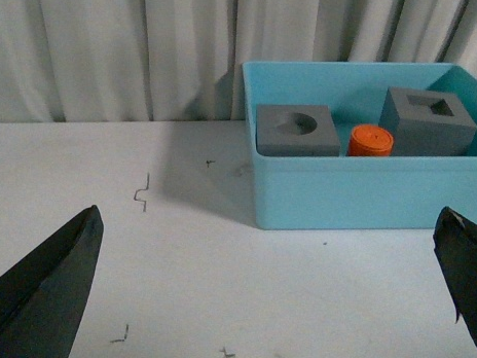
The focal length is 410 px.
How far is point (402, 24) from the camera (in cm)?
57.3
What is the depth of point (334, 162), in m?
0.388
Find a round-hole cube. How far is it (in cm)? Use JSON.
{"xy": [297, 131], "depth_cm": 47.6}
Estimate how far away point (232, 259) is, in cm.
41.5
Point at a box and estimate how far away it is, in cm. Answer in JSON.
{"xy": [388, 186], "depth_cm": 41.0}
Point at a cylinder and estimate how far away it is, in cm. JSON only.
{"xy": [372, 140], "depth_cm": 46.3}
